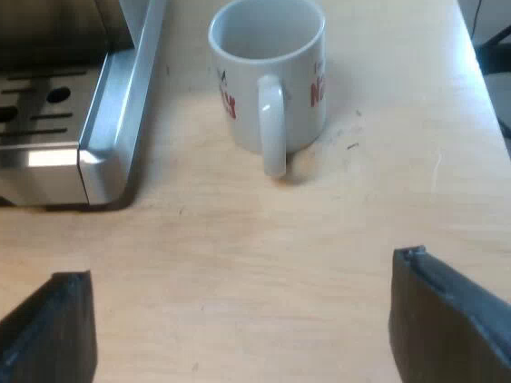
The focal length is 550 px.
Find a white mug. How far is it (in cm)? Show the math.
Location: (266, 37)
Edges: (219, 84), (323, 83)
Size in the image = √((323 − 219)² + (84 − 83)²) = 104 px
Real size ≈ 7.4 cm
Depth = focal length × real size ÷ size in the image = 550 × 7.4 ÷ 104 = 39.1 cm
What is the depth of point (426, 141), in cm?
42.1
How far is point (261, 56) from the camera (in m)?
0.44
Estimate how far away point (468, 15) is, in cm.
122.1
